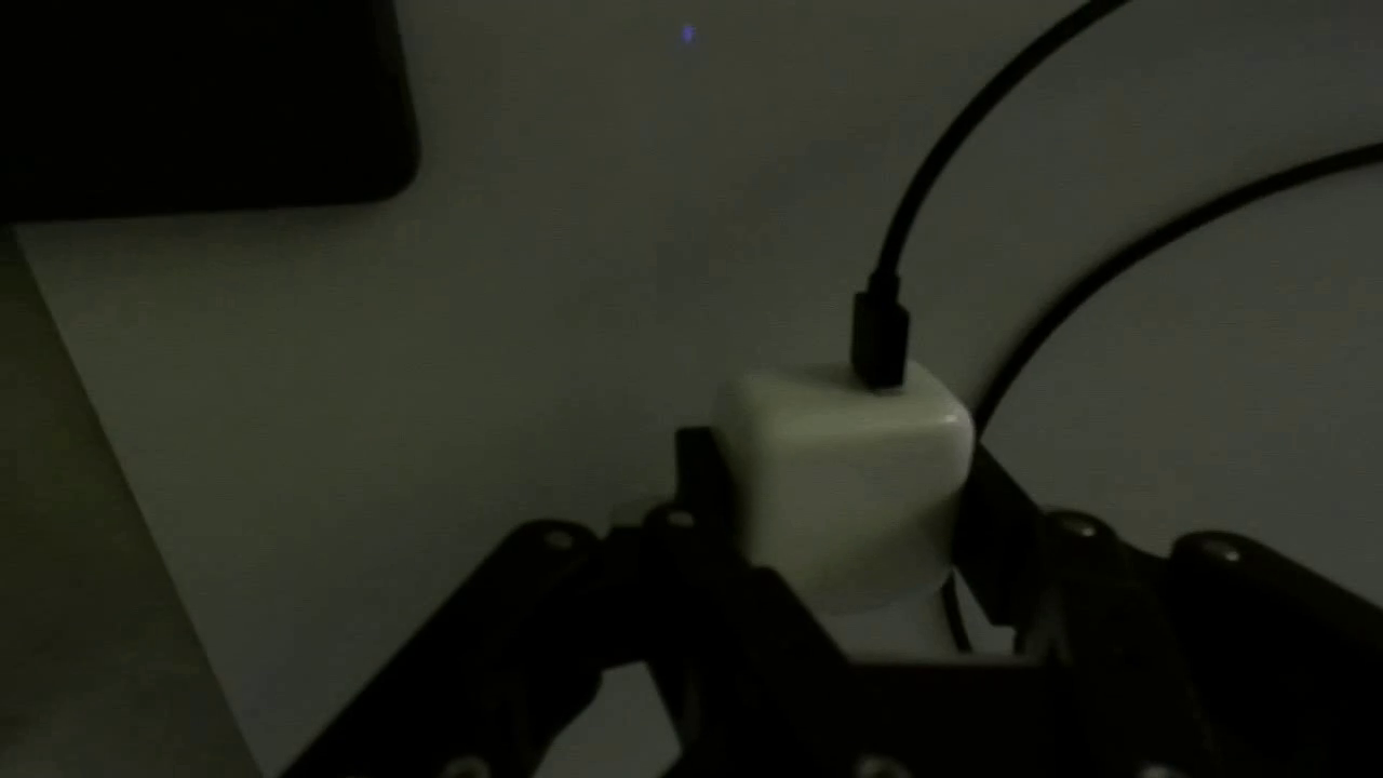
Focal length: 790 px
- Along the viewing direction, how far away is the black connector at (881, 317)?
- 14 cm
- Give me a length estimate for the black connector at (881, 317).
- 2 cm
